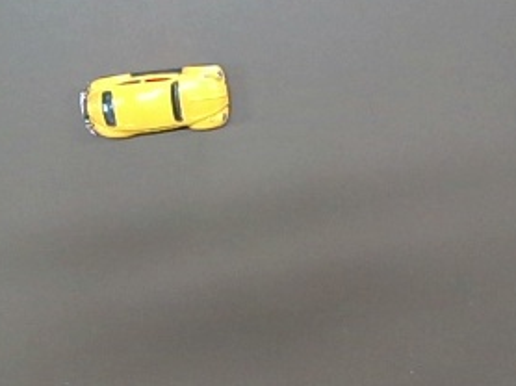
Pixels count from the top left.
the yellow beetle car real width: 2 inches.
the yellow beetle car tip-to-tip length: 4 inches.
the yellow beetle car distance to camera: 21 inches.
